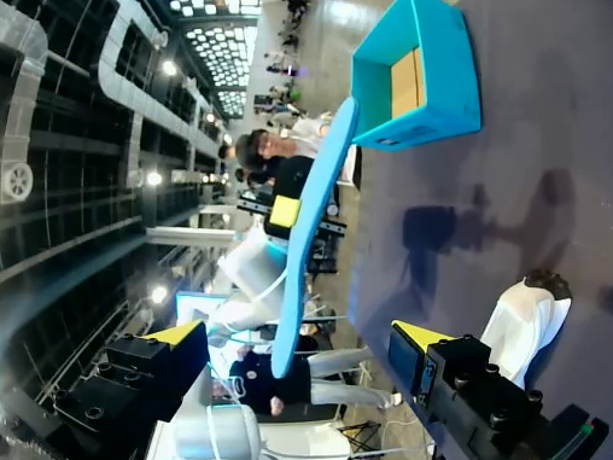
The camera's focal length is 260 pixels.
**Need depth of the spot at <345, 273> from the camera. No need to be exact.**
About 129 in.

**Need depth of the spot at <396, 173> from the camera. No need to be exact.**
About 27 in.

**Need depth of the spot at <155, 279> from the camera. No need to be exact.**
About 234 in.

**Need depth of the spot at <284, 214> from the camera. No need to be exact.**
About 9 in.

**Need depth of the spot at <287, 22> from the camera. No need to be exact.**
About 205 in.

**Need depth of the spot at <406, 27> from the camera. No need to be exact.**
About 17 in.

